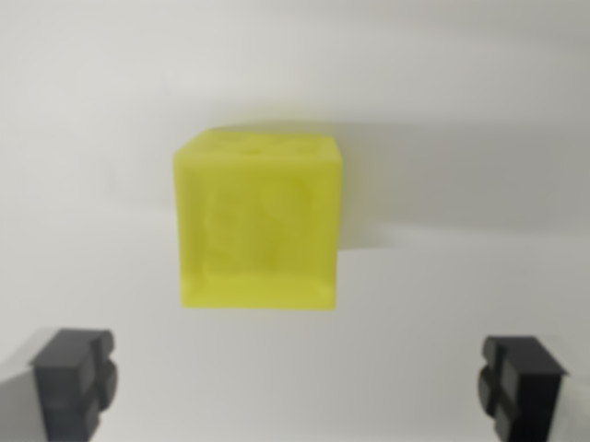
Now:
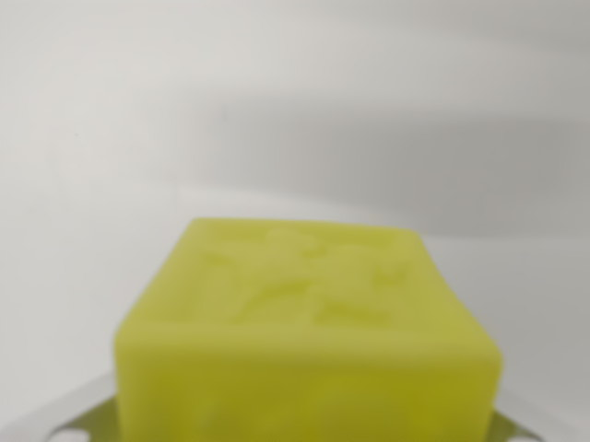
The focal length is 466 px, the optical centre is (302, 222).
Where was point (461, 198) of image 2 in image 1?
[451, 186]
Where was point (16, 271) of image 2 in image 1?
out of view
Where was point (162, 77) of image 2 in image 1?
[87, 47]
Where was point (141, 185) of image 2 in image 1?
[71, 178]
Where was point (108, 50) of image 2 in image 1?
[21, 16]
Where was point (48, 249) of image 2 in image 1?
out of view
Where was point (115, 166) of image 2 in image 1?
[38, 156]
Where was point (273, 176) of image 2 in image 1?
hidden
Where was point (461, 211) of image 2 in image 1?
[452, 201]
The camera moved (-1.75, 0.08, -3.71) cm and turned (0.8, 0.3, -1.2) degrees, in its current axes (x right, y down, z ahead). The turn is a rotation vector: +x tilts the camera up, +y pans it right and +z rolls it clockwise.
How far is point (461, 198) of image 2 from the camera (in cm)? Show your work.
Match in image 1: (451, 186)
Lens distortion: small
With the camera's turn undone = (451, 186) rotated by (-0.8, -0.3, 1.2) degrees = (449, 196)
Shift in x = 449 - 461 = -12 px
Pixels from centre = 449 - 302 = 147 px
Depth = (focal length * move right - pixels from centre * move ahead) / shift = (466 * (-1.75) - 147 * (-3.71)) / (-12) = (-815.5 - (-545.37)) / (-12) = -270.13 / (-12) = 22.5 cm
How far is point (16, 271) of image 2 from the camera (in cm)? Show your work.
Match in image 1: out of view, so can't triangulate
Depth by eye: about 24.9 cm
